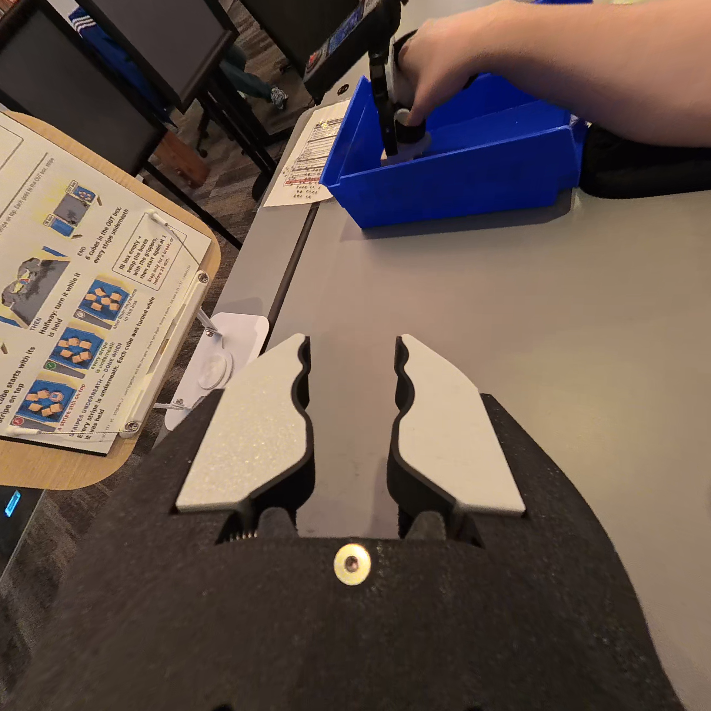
<question>Depth order question: does the blue plastic bin at (461, 188) come after the spot at (513, 154) going away from the camera? Write 1 for yes and 0 for no.</question>
<answer>1</answer>
<question>The white printed sheet at (307, 157) vs the bare grey tabletop at (500, 327), which is nearer the lens?</question>
<answer>The bare grey tabletop</answer>
<question>depth check: the spot at (700, 692) vs the light wooden stand at (56, 468), which is farther</question>
<answer>The light wooden stand at (56, 468)</answer>
<question>Quick one: depth of the spot at (19, 177) (meters)?</question>
<answer>Roughly 0.289m</answer>
<question>Which is the far one, the laminated instruction card at (77, 307) or the spot at (391, 192)?</question>
<answer>The spot at (391, 192)</answer>
<question>Is the gap between the camera and the spot at (188, 96) smaller than 0.47m? Write 1 for yes and 0 for no.</question>
<answer>0</answer>
